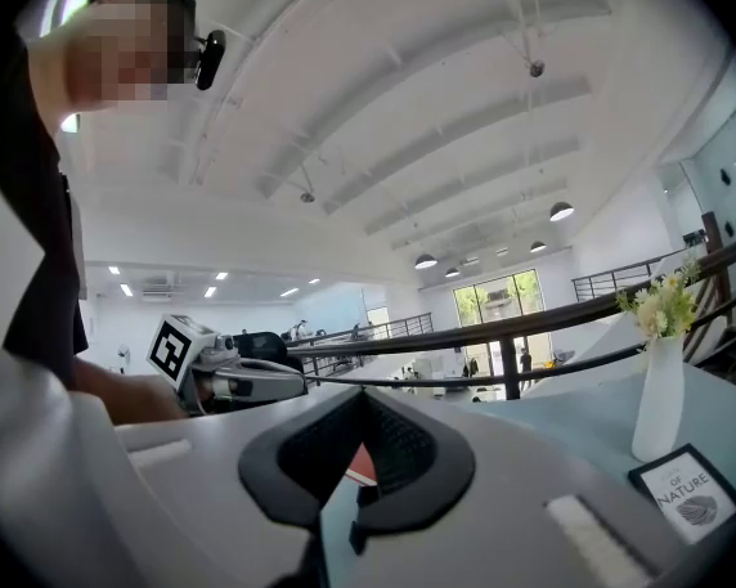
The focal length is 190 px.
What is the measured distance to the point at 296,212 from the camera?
12.354 feet

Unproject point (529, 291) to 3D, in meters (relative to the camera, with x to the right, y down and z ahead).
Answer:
(5.256, -0.070, 5.267)

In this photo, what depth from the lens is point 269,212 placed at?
11.085 feet

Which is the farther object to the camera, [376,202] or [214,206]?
[376,202]

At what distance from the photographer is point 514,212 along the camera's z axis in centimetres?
467.6

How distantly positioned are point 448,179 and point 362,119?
242.7cm

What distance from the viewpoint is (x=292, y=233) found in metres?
3.724

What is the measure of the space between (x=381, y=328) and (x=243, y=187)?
4618 mm

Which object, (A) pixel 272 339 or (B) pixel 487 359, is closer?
(A) pixel 272 339

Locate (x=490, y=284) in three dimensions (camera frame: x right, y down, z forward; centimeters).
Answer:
(402.5, -28.7, 574.6)

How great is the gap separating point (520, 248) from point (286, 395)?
292.70 inches

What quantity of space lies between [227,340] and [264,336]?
0.777m

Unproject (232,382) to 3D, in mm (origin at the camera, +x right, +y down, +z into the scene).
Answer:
(-153, 101, 182)

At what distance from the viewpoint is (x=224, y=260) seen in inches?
103.11

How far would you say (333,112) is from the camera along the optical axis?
1943 mm

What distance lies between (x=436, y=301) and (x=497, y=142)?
15.312 feet

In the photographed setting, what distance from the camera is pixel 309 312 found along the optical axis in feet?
18.926

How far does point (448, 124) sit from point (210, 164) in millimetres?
3628

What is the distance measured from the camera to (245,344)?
844 mm

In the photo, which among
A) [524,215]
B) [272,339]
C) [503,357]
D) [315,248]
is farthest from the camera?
[524,215]

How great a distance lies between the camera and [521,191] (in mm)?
3955

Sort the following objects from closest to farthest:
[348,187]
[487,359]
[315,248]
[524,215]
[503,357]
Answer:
[503,357], [348,187], [315,248], [524,215], [487,359]

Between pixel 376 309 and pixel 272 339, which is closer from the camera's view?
pixel 272 339
